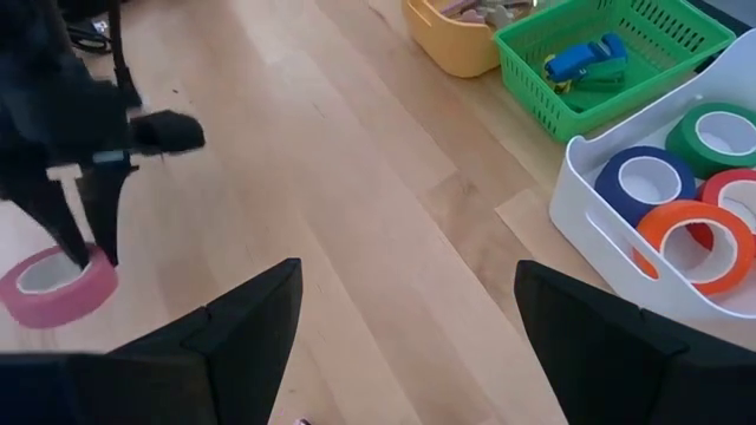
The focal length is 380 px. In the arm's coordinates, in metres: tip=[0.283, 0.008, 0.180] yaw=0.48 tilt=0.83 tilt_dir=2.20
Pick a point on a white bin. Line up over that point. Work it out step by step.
White bin: at (592, 224)
Going straight down, the gripper lands at: (432, 351)
Offset right in the picture ≈ 0.113 m
Offset up in the picture ≈ 0.074 m
Picture right, in the arm's axes = (cos(yaw), sin(yaw)) = (cos(0.48), sin(0.48)) = (0.887, 0.462)
Picture up, in the arm's axes = (-sin(yaw), cos(yaw)) = (-0.462, 0.887)
Move = offset right · picture right + offset up · picture up = 0.113 · (0.887, 0.462) + 0.074 · (-0.462, 0.887) = (0.066, 0.118) m
Goal = tip + move = (0.283, 0.008) + (0.066, 0.118) = (0.349, 0.126) m
Length of the move = √(0.066² + 0.118²) = 0.135 m
Lined up before moving (within 0.02 m)? 0.135 ≥ 0.02, so no
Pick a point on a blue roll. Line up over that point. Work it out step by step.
Blue roll: at (646, 178)
Going straight down, the gripper lands at: (432, 351)
Offset right in the picture ≈ 0.173 m
Offset up in the picture ≈ 0.123 m
Picture right, in the arm's axes = (cos(yaw), sin(yaw)) = (cos(0.48), sin(0.48)) = (0.887, 0.462)
Picture up, in the arm's axes = (-sin(yaw), cos(yaw)) = (-0.462, 0.887)
Move = offset right · picture right + offset up · picture up = 0.173 · (0.887, 0.462) + 0.123 · (-0.462, 0.887) = (0.097, 0.189) m
Goal = tip + move = (0.283, 0.008) + (0.097, 0.189) = (0.380, 0.197) m
Length of the move = √(0.097² + 0.189²) = 0.212 m
Lined up before moving (within 0.02 m)? 0.212 ≥ 0.02, so no
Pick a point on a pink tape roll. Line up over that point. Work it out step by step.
Pink tape roll: at (51, 293)
Going straight down, the gripper lands at: (432, 351)
Offset right in the picture ≈ -0.274 m
Offset up in the picture ≈ 0.035 m
Picture right, in the arm's axes = (cos(yaw), sin(yaw)) = (cos(0.48), sin(0.48)) = (0.887, 0.462)
Picture up, in the arm's axes = (-sin(yaw), cos(yaw)) = (-0.462, 0.887)
Move = offset right · picture right + offset up · picture up = -0.274 · (0.887, 0.462) + 0.035 · (-0.462, 0.887) = (-0.259, -0.096) m
Goal = tip + move = (0.283, 0.008) + (-0.259, -0.096) = (0.024, -0.088) m
Length of the move = √((-0.259)² + (-0.096)²) = 0.276 m
Lined up before moving (within 0.02 m)? 0.276 ≥ 0.02, so no
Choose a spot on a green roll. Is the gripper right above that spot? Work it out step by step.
Green roll: at (712, 136)
Going straight down, the gripper lands at: (432, 351)
Offset right in the picture ≈ 0.236 m
Offset up in the picture ≈ 0.160 m
Picture right, in the arm's axes = (cos(yaw), sin(yaw)) = (cos(0.48), sin(0.48)) = (0.887, 0.462)
Picture up, in the arm's axes = (-sin(yaw), cos(yaw)) = (-0.462, 0.887)
Move = offset right · picture right + offset up · picture up = 0.236 · (0.887, 0.462) + 0.160 · (-0.462, 0.887) = (0.135, 0.251) m
Goal = tip + move = (0.283, 0.008) + (0.135, 0.251) = (0.418, 0.259) m
Length of the move = √(0.135² + 0.251²) = 0.285 m
Lined up (within 0.02 m)? 0.285 ≥ 0.02, so no
